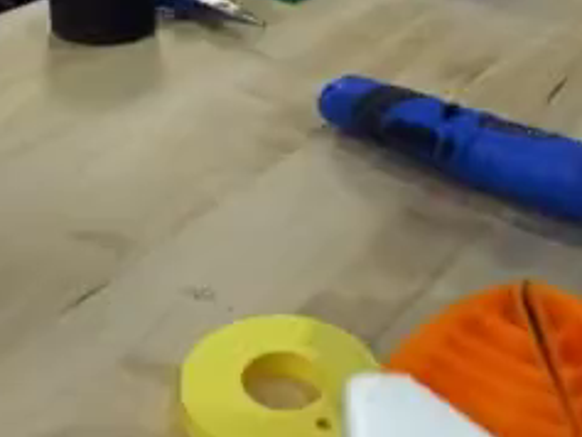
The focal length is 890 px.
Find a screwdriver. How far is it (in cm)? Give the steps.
Pixel: (482, 146)
Edge pixels: (472, 189), (494, 116)
Size in pixels = sqrt((494 - 472)^2 + (189 - 116)^2) = 76 px
Real size ≈ 4.5 cm
Distance from the camera = focal length * real size / size in pixels = 890 * 4.5 / 76 = 52.7 cm
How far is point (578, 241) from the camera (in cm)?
51.0
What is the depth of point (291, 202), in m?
0.533
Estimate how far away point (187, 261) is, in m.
0.481
